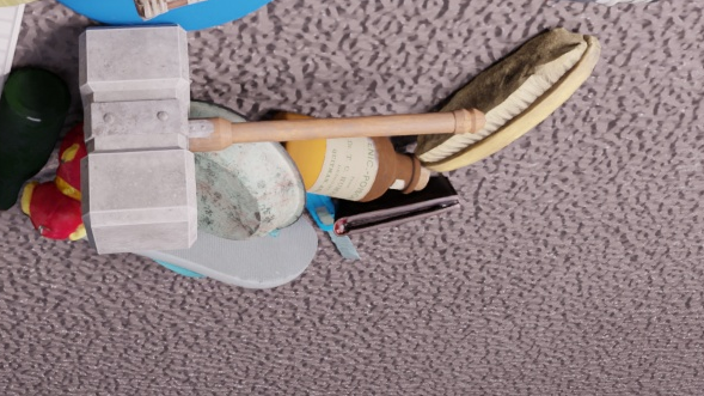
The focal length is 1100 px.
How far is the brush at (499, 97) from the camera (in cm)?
96.0
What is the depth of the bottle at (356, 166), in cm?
100.0
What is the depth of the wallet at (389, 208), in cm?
105.2
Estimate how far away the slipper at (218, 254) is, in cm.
104.9
